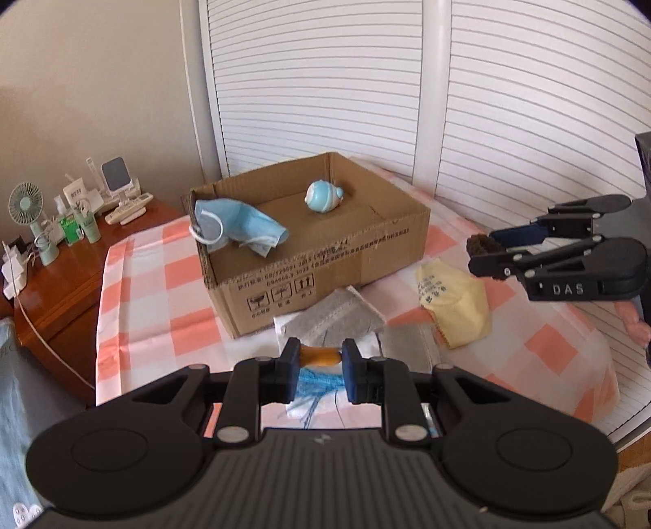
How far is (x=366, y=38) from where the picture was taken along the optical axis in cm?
47.4

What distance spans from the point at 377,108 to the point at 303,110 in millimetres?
215

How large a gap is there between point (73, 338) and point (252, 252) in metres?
0.47

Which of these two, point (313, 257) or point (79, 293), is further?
point (79, 293)

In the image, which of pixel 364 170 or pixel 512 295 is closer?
pixel 512 295

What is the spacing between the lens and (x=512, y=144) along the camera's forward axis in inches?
15.69

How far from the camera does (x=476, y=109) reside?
1.334 feet

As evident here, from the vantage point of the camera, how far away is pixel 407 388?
0.08 m

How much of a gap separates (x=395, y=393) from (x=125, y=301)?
0.39 metres

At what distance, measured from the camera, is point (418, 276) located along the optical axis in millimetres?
356

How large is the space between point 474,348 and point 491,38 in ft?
1.51

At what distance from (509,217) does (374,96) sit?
36.2 centimetres

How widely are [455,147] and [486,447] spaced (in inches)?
21.25

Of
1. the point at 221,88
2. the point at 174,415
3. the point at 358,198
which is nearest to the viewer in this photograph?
the point at 174,415

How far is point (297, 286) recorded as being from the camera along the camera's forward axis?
29.8cm

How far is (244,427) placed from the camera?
63 millimetres

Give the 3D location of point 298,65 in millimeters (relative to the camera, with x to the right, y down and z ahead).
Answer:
(-57, -505, 611)

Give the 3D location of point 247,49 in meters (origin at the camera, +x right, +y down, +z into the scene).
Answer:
(-0.212, -0.634, 0.666)

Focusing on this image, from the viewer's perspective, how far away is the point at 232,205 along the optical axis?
0.37 meters

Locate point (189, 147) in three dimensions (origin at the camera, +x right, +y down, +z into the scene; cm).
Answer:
(-47.4, -45.3, 94.7)

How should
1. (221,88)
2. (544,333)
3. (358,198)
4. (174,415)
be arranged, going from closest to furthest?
1. (174,415)
2. (544,333)
3. (358,198)
4. (221,88)

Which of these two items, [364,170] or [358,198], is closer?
[364,170]

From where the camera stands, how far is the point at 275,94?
2.325ft
